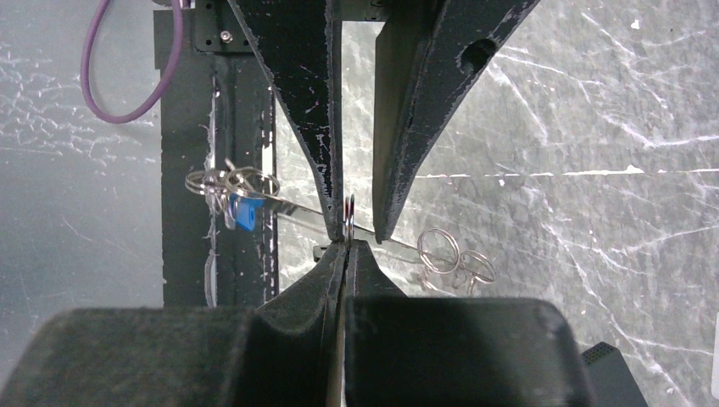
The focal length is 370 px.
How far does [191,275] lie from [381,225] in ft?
1.070

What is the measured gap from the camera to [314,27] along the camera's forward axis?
0.072 m

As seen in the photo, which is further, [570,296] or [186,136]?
[570,296]

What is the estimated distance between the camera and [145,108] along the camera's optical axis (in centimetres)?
33.5

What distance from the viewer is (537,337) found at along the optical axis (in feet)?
0.104

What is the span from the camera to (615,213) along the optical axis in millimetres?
431

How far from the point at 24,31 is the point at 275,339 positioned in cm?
53.0

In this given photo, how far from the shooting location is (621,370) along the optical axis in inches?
15.62

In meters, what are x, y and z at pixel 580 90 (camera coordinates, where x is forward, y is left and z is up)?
(0.434, -0.255, 0.132)

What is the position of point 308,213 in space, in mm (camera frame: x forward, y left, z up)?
(404, 64, -13)

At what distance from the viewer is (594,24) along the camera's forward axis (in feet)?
1.440

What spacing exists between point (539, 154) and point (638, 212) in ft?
0.455

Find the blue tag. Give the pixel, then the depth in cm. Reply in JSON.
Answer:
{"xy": [246, 212], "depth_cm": 39.6}

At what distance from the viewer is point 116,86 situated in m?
0.391

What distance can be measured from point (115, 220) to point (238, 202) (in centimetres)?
12.9

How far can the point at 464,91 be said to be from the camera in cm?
9.0

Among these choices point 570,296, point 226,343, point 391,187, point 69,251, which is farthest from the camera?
point 570,296

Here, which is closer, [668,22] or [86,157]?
[86,157]
